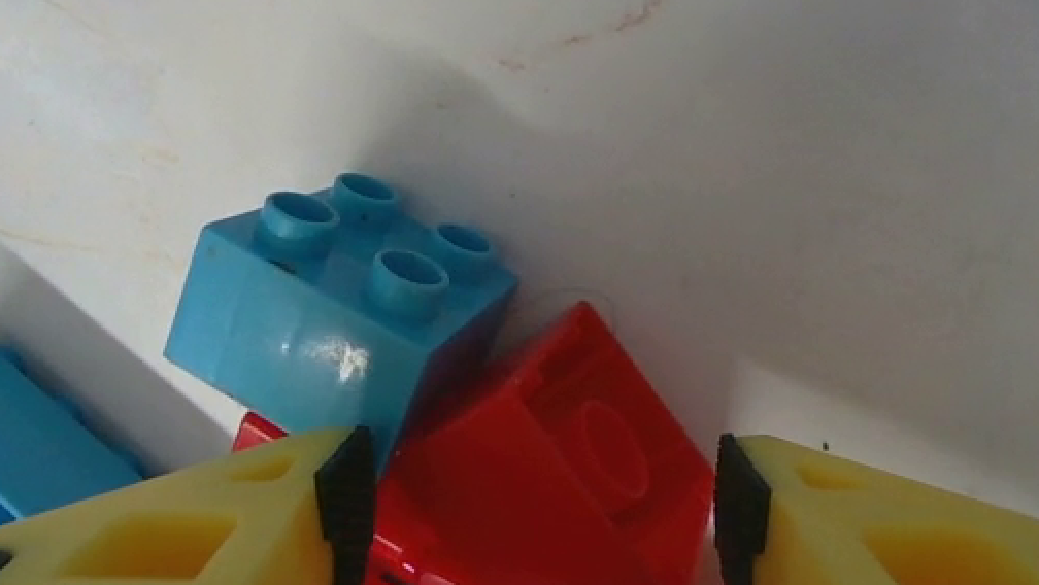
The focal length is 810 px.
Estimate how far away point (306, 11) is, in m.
0.122
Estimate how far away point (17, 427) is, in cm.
13.7
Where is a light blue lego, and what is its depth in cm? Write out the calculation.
Location: (328, 312)
Edge pixels: (200, 236), (462, 372)
Apparent size = √((462 − 200)² + (372 − 236)²) = 295 px
Real size ≈ 3.6 cm
Distance from the camera = focal length × real size ÷ apparent size = 810 × 3.6 ÷ 295 = 9.9 cm
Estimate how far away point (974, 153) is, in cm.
9.6
